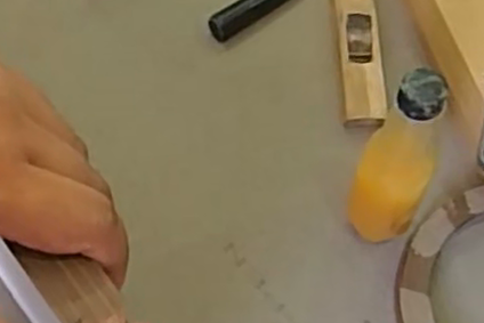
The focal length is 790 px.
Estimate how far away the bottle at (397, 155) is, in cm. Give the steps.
Edges: (437, 71), (364, 241)
Real span ≈ 13.6 cm
Span in pixels = √((437 − 364)² + (241 − 71)²) = 185 px
Distance from the camera = focal length × real span / span in pixels = 790 × 13.6 / 185 = 58.1 cm
